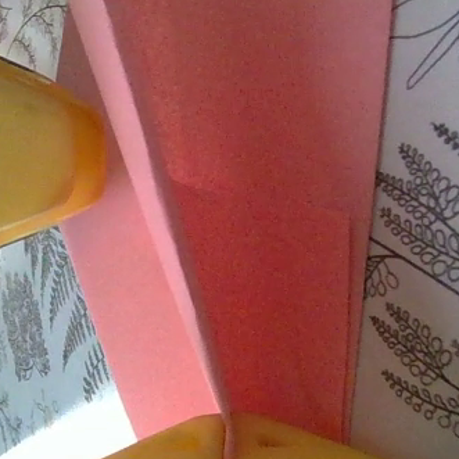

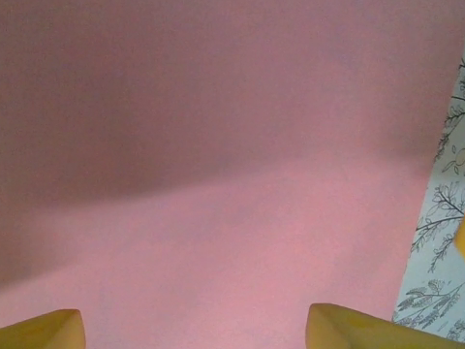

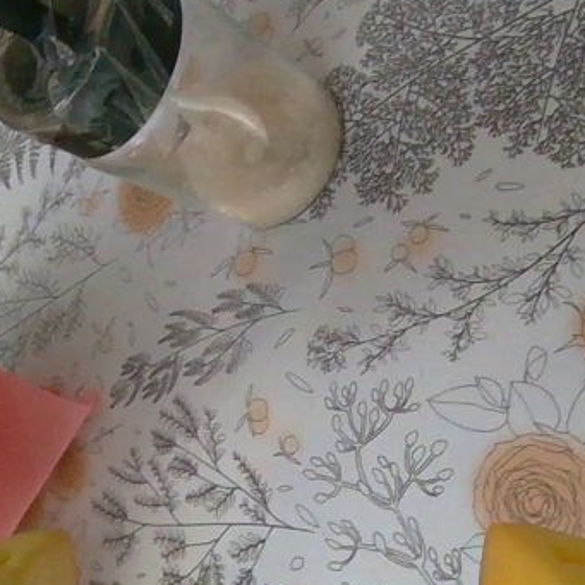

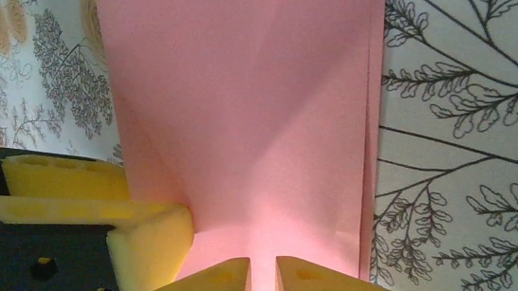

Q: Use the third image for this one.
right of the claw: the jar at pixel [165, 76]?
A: No.
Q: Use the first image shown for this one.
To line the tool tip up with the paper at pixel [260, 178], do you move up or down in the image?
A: Up in the wrist-cam view.
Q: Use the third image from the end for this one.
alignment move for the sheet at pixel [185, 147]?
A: 0.1 in to the left and 1.3 in up.
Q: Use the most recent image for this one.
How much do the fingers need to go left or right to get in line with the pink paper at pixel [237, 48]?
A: Maybe 0.3 in to the left.
